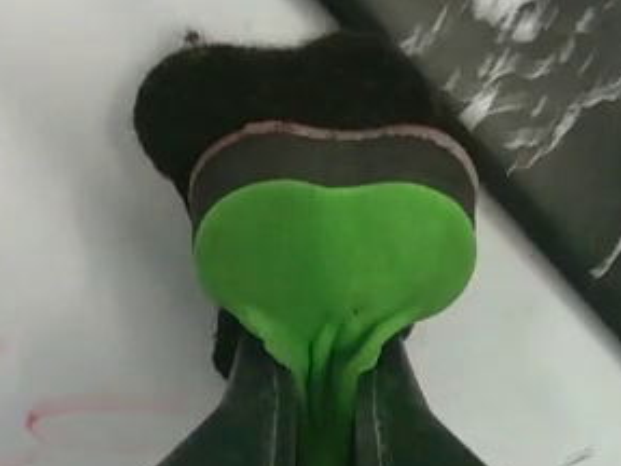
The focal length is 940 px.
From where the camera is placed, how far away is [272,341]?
11.8 cm

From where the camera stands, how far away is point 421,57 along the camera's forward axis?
0.298m

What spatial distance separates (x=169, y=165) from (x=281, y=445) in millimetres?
45

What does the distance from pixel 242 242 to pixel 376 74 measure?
1.06 inches

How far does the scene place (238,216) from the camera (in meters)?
0.114

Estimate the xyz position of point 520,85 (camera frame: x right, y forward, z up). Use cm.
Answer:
(6.9, 30.2, 4.8)

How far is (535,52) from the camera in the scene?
30.1 cm

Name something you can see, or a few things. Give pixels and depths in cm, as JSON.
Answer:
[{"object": "eraser", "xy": [335, 242], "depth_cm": 11.4}]

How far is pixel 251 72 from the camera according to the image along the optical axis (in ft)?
0.382

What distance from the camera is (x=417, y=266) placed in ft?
0.381

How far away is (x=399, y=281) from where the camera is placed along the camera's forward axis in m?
0.117

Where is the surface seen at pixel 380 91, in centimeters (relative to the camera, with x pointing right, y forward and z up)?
(0.9, 11.7, 1.8)

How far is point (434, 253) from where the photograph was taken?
116 millimetres
